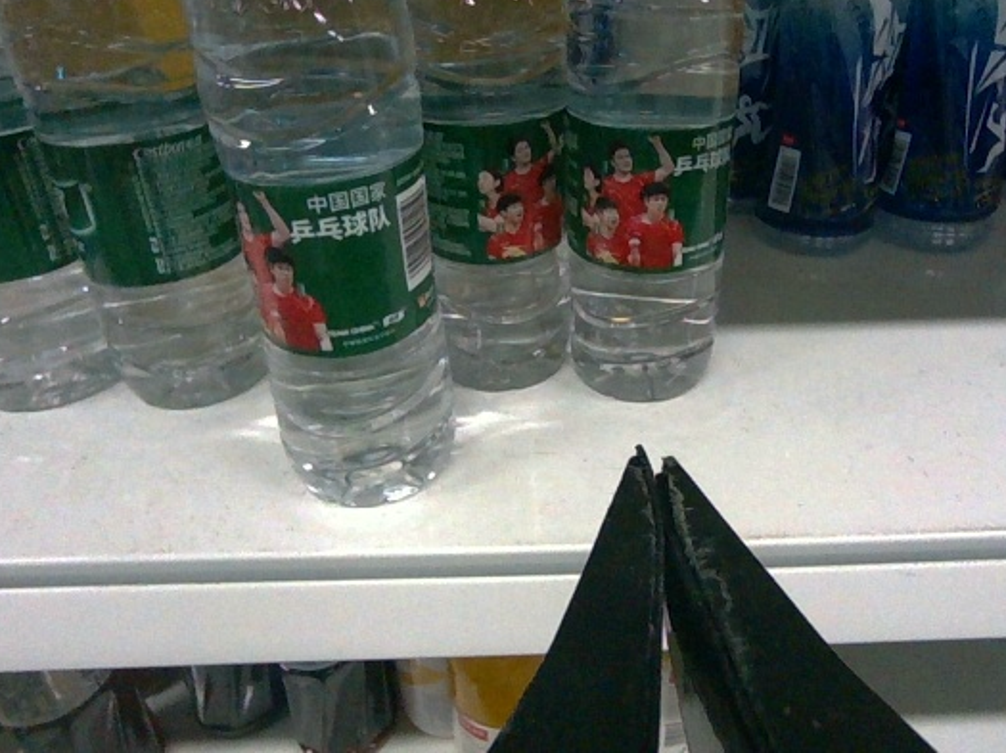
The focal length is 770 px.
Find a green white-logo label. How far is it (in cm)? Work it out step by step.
Position in the image: (338, 255)
Endpoints: (252, 276), (430, 248)
Size in the image = √((430 − 252)² + (276 − 248)²) = 180 px
Real size ≈ 5.2 cm
Distance from the camera = focal length × real size ÷ size in the image = 770 × 5.2 ÷ 180 = 22.2 cm
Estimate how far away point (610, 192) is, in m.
0.269
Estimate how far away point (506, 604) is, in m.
0.250
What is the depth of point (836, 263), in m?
0.430
